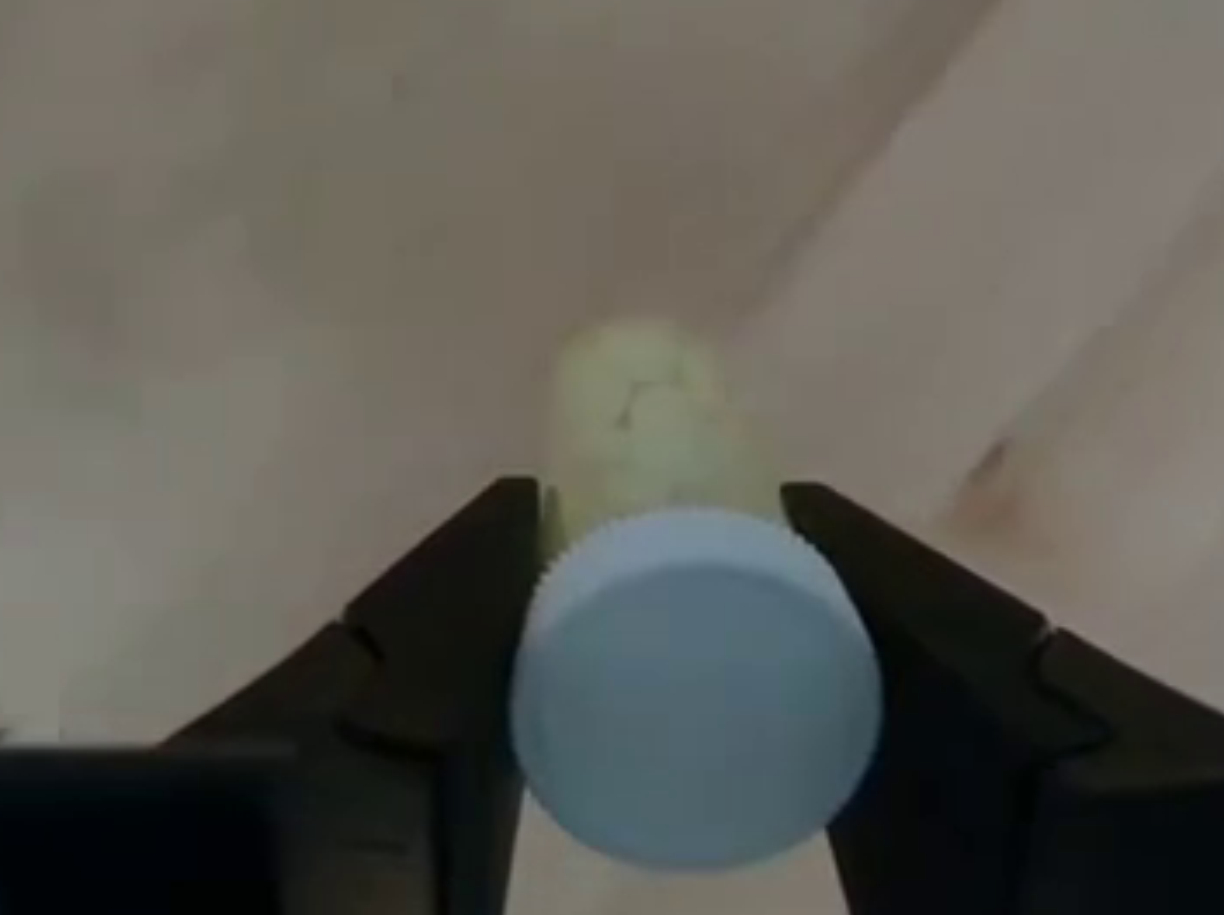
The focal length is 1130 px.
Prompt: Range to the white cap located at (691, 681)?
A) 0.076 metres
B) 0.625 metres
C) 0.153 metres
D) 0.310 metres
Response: A) 0.076 metres

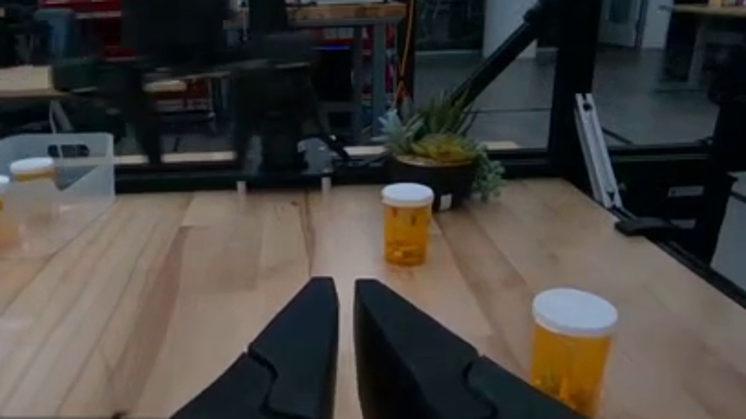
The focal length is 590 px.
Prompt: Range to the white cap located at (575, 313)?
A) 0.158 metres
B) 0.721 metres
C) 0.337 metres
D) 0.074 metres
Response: C) 0.337 metres

